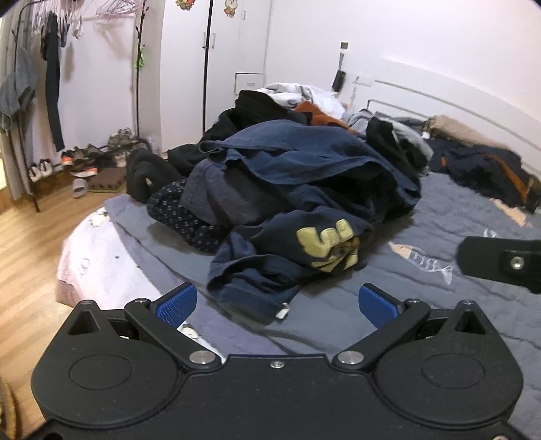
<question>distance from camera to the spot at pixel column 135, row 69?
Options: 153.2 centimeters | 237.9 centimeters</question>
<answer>153.2 centimeters</answer>
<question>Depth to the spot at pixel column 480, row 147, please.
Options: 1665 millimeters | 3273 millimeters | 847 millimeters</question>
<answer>847 millimeters</answer>
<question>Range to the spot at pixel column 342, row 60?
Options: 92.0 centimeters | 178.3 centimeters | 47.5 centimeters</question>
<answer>178.3 centimeters</answer>
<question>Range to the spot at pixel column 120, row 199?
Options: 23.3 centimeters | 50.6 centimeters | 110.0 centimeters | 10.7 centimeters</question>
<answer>50.6 centimeters</answer>
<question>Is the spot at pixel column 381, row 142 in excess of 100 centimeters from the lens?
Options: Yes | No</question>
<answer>No</answer>
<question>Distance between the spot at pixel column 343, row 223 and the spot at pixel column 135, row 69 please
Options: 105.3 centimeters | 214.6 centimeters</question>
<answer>214.6 centimeters</answer>
